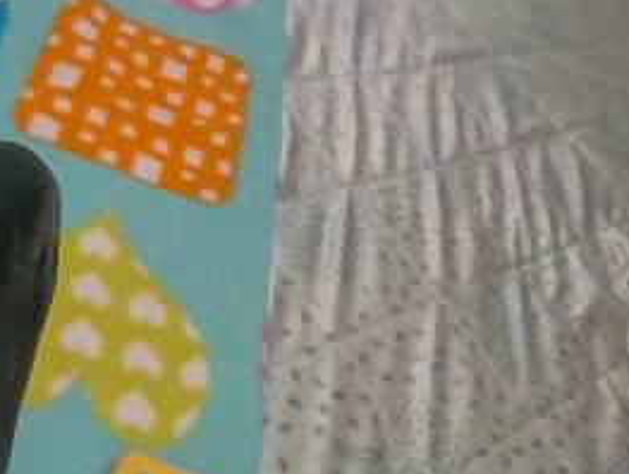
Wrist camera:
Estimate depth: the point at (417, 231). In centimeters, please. 66.5 centimeters
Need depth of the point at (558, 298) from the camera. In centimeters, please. 70.4 centimeters
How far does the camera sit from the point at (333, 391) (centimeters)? 54.1 centimeters
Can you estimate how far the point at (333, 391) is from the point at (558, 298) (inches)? 9.2 inches
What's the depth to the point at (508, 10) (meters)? 0.957 meters
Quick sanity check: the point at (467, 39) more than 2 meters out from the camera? no
